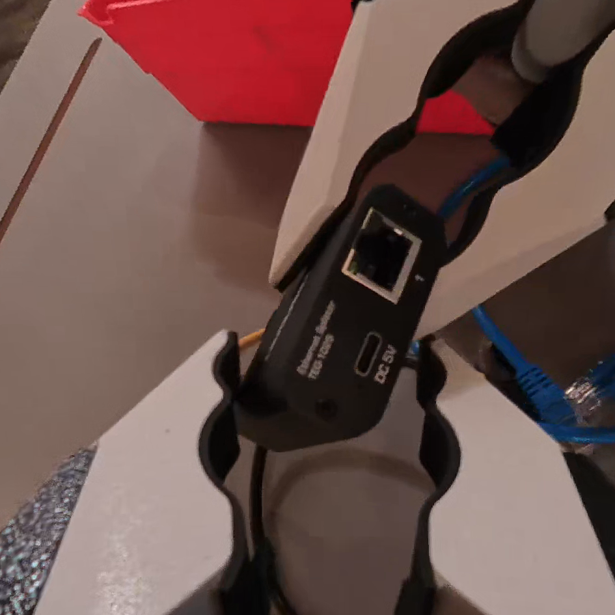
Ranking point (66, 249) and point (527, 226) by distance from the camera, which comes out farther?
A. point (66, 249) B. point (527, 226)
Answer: A. point (66, 249)
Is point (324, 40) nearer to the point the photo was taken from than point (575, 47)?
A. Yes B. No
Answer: B. No
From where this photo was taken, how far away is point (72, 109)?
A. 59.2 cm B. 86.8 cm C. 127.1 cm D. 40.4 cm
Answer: A. 59.2 cm
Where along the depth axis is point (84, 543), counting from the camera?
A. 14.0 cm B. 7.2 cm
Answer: B. 7.2 cm
